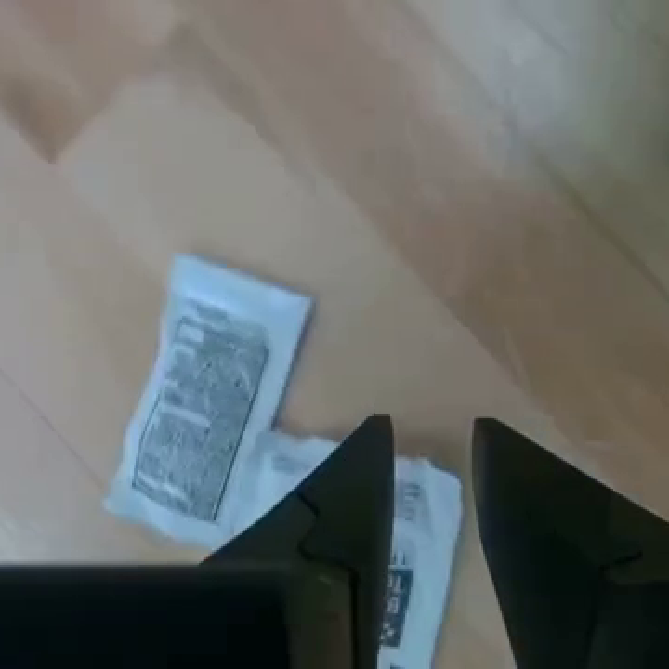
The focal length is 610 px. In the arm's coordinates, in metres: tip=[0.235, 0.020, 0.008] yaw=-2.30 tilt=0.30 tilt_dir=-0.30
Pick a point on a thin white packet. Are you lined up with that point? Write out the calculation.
Thin white packet: pixel (233, 322)
Where the gripper would land: (442, 411)
Error right in the image ≈ -0.047 m
Error up in the image ≈ 0.020 m
Image right, in the arm's axes = (cos(yaw), sin(yaw)) = (cos(-2.30), sin(-2.30)) = (-0.666, -0.746)
Image up, in the arm's axes = (-sin(yaw), cos(yaw)) = (0.746, -0.666)
Move = error right × image right + error up × image up = -0.047 × (-0.666, -0.746) + 0.020 × (0.746, -0.666) = (0.046, 0.022) m
Goal = tip + move = (0.235, 0.020) + (0.046, 0.022) = (0.281, 0.042) m
Length of the move = √(0.046² + 0.022²) = 0.051 m
Lined up (within 0.02 m)? 0.051 ≥ 0.02, so no
